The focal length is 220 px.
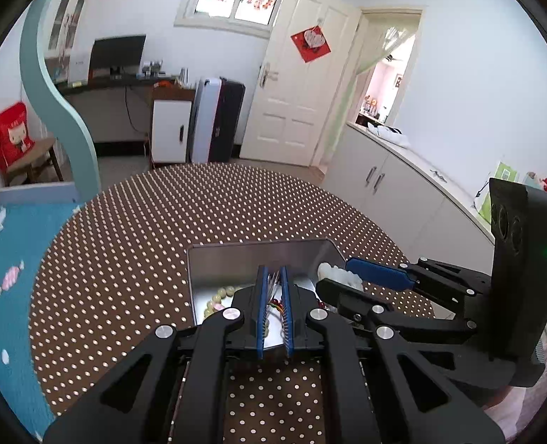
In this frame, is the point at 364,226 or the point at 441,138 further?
the point at 441,138

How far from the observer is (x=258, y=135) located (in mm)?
2068

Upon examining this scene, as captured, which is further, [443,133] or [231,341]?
[443,133]

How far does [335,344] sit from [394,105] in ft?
5.91

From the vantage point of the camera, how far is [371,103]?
435.7cm

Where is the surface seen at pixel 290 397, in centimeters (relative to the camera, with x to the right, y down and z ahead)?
(1.5, 15.5, 14.5)

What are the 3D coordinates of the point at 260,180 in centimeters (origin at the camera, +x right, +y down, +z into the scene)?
(-2.5, -8.4, 42.9)

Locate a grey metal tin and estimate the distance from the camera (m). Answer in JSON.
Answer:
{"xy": [238, 253], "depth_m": 0.192}

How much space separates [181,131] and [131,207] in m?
1.28

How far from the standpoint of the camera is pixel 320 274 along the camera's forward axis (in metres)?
0.16

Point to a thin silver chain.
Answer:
(273, 283)

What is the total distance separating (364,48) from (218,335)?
2.65m

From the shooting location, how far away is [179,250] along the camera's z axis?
9.55 inches

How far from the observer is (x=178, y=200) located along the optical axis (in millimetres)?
315

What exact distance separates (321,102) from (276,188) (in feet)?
6.66

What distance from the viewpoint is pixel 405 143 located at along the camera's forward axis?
3.859 ft

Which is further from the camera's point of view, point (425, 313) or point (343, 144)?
point (343, 144)

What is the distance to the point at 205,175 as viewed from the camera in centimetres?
39.1

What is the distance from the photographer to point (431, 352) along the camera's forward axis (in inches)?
2.51
